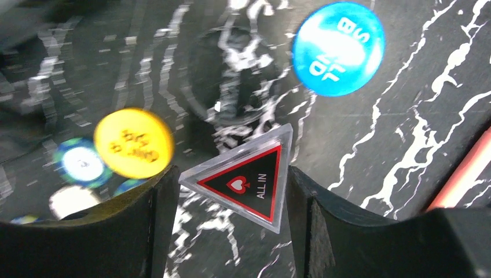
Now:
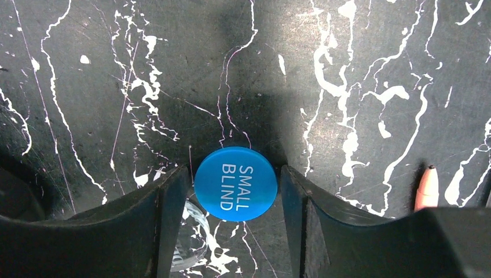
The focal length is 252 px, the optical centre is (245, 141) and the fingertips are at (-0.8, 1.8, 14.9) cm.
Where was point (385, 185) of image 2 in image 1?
[458, 116]
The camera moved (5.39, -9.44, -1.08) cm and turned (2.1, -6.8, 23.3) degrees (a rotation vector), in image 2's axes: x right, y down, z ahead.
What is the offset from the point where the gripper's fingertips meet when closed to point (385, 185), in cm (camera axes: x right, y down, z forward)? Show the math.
In image 1: (458, 116)
Lens distortion: small
Without the rotation = (458, 116) rotated by (-2.1, 6.8, -23.3) degrees = (482, 26)
Disparity in y = 26 − 185 = -159 px
Pixels from centre = 26 − 141 = -115 px
Depth = (focal length × move down − pixels from centre × move ahead) / disparity = (252 × (-9.44) − (-115) × (-1.08)) / (-159) = (-2378.88 − 124.2) / (-159) = -2503.08 / (-159) = 15.7 cm
Right of the camera = (x − centre x) × depth / focal length = (385 − 245) × 15.7 / 252 = 8.7 cm
Down from the camera = (y − centre y) × depth / focal length = (185 − 141) × 15.7 / 252 = 2.7 cm
From the fingertips = (right, down, depth) − fingertips = (8.7, 2.7, 15.7) − (-0.8, 1.8, 14.9) = (9.5, 0.9, 0.8) cm
Would the fingertips close on that exact spot? no
